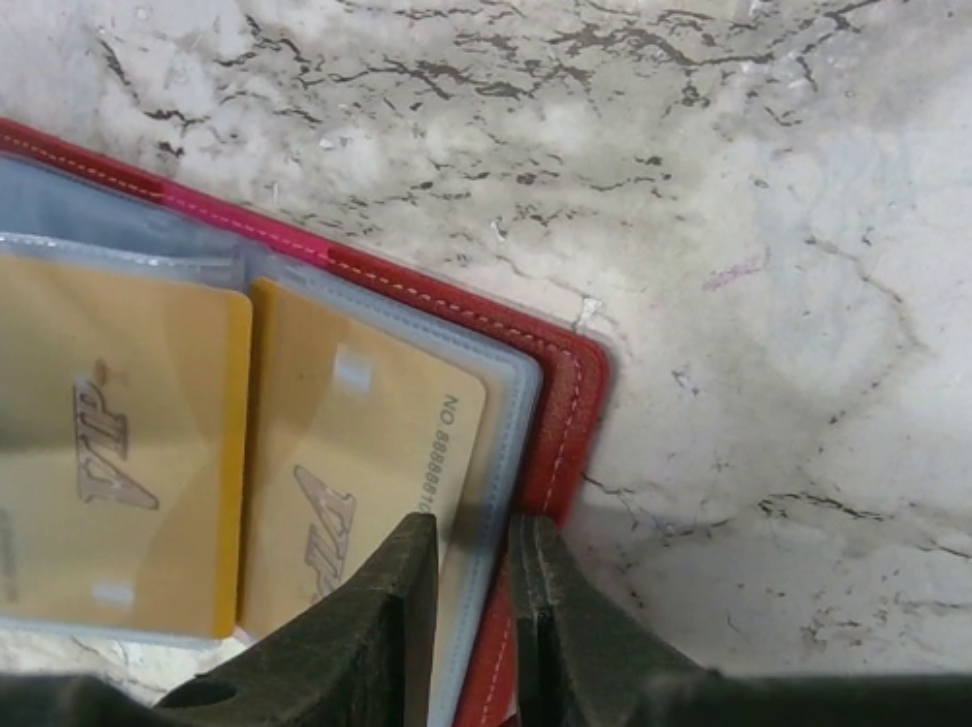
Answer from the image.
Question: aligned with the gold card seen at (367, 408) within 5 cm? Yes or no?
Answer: yes

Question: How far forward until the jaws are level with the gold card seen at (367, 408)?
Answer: about 2.3 cm

